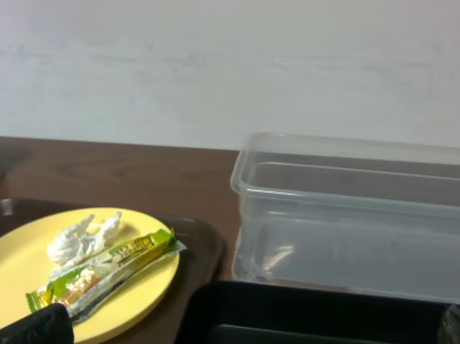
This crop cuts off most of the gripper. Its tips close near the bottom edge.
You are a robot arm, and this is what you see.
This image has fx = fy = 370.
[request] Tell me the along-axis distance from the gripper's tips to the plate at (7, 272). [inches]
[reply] Around 8.3 in
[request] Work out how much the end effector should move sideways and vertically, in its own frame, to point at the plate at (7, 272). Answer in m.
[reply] 0.227 m left, 0.130 m down
